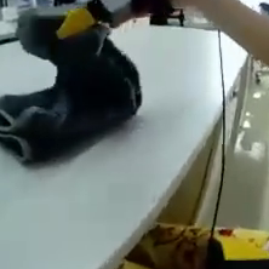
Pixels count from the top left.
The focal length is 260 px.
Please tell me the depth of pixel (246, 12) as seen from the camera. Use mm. Somewhere near 306 millimetres.
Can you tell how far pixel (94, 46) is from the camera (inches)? Pixel (94, 46) sits about 11.8 inches away.
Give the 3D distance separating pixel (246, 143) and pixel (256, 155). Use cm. Roughly 18.7 centimetres.
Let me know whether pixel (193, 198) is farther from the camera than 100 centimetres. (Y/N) N
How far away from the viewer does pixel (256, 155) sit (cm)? About 185.4 centimetres from the camera.
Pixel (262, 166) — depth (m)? It's roughly 1.724 metres from the lens.
